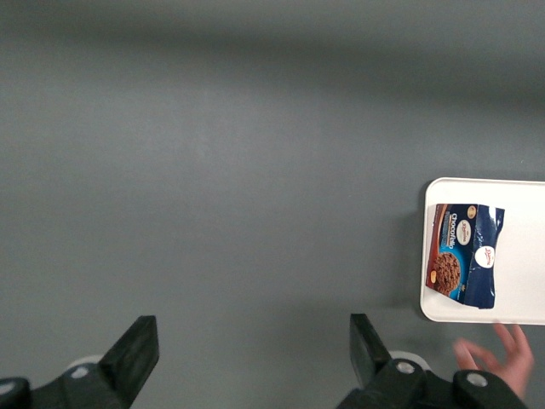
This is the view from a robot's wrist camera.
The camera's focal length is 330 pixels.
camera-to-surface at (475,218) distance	485mm
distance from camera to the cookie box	492mm
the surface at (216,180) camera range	543mm
